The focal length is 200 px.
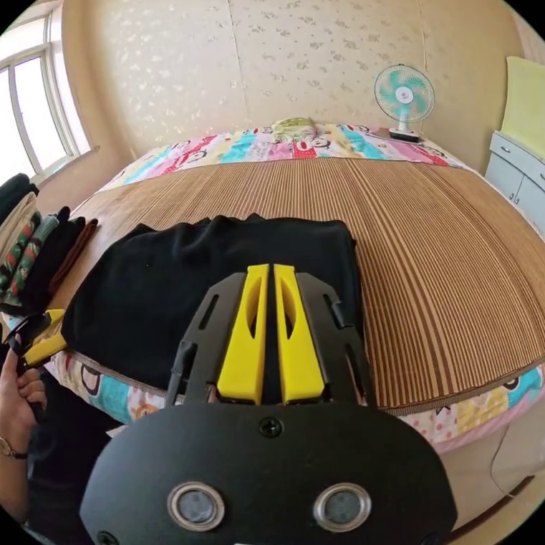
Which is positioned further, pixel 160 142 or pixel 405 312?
pixel 160 142

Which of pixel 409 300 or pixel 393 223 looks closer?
pixel 409 300

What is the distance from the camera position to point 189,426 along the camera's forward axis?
42mm

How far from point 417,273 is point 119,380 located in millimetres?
529

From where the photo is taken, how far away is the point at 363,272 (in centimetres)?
32.8

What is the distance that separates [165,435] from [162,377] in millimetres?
245

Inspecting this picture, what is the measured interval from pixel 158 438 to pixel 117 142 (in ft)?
8.250

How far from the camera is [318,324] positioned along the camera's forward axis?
3.20 inches

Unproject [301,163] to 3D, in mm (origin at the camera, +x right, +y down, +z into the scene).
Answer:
(119, -436, 736)

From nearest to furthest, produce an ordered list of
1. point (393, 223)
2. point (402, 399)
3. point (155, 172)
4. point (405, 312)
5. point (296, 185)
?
point (402, 399) → point (405, 312) → point (393, 223) → point (296, 185) → point (155, 172)

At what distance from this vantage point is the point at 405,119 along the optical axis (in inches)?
36.36

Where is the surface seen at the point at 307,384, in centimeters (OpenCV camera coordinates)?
(1.2, 3.8, 6.1)

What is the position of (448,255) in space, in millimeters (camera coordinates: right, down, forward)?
(374, -37, 330)

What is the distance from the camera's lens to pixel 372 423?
43 millimetres

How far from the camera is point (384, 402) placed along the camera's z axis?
0.618 ft

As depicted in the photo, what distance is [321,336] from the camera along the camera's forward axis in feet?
0.250

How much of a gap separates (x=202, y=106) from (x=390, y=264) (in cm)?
180.3

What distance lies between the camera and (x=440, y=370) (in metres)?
0.196

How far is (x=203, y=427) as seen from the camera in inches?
1.69

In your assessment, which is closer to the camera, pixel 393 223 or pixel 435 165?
pixel 393 223

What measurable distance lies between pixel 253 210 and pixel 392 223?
0.349m

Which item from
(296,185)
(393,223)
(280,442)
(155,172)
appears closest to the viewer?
(280,442)

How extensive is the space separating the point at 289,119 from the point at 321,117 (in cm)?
29.3
